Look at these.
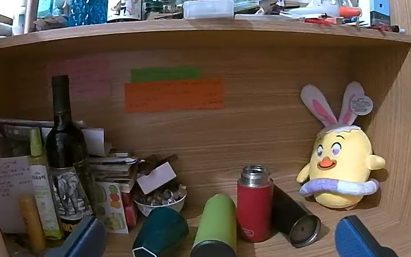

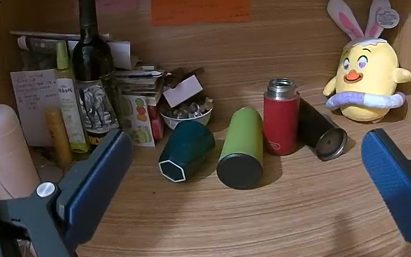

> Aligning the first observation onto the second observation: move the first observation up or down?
up
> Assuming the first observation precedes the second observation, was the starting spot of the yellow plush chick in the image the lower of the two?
yes
